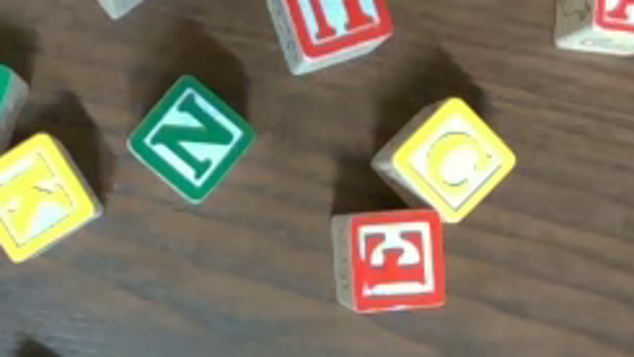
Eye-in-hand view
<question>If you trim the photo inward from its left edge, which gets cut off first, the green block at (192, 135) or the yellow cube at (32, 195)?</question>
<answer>the yellow cube</answer>
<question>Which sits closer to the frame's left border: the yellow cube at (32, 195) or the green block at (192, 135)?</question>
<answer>the yellow cube</answer>
